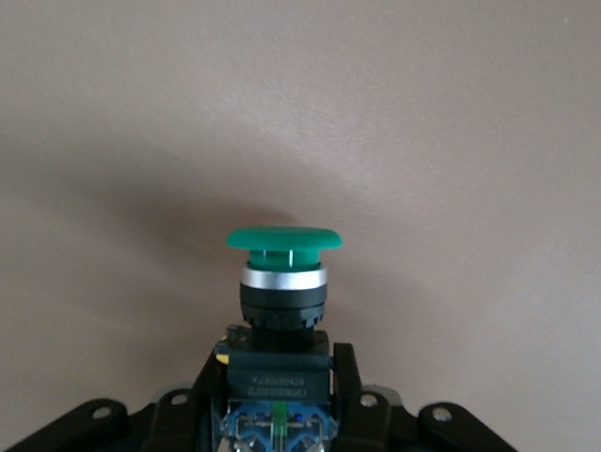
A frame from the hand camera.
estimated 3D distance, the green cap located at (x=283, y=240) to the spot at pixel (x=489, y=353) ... 0.14 metres
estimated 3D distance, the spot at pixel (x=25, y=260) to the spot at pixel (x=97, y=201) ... 0.04 metres
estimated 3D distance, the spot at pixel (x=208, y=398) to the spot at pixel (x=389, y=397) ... 0.06 metres
